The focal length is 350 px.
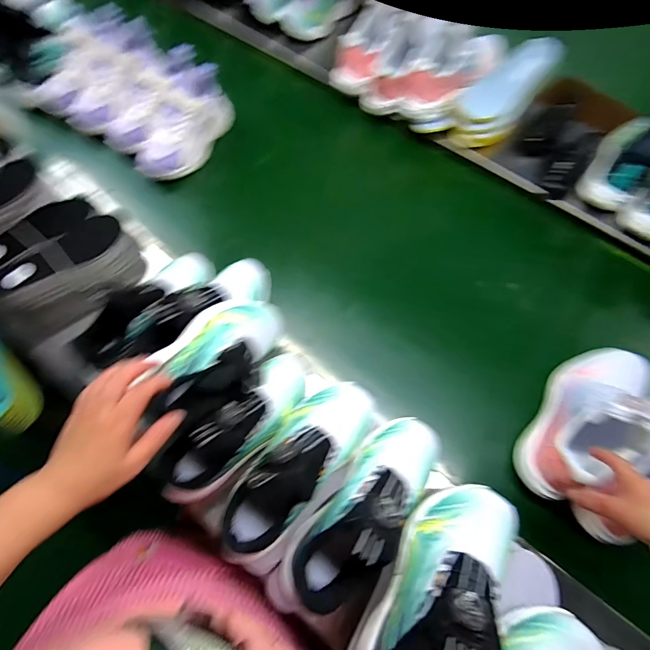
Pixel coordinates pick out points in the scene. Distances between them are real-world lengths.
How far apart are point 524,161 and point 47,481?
90.1 centimetres

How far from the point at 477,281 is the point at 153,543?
0.872m

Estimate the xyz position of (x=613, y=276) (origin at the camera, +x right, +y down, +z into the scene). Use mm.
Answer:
(588, -100, 714)

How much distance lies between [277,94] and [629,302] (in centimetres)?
91.9

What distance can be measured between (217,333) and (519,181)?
2.151 feet

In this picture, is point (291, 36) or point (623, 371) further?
point (291, 36)

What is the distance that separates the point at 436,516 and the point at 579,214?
27.39 inches

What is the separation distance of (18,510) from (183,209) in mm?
664

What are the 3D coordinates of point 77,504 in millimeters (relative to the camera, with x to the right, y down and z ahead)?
(-202, 146, 286)

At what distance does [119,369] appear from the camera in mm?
325

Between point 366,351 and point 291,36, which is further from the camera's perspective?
point 366,351

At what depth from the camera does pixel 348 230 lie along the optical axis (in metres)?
1.069

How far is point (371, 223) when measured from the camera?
3.382 feet

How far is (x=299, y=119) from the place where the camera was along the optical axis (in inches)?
36.34

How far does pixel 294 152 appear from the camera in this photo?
0.974 meters

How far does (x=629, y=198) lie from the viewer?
65.0 cm

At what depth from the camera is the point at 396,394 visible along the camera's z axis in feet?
3.530

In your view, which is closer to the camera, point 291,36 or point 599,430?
point 599,430

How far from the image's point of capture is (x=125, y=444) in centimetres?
30.3

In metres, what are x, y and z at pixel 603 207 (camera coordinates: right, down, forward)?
(0.537, -0.227, 0.676)

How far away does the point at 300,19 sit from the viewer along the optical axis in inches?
31.93

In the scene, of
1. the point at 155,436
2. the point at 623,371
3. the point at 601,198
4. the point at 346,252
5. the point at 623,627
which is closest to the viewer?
the point at 155,436

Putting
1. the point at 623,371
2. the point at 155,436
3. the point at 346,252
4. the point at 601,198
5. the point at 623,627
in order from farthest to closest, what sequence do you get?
1. the point at 346,252
2. the point at 601,198
3. the point at 623,371
4. the point at 623,627
5. the point at 155,436
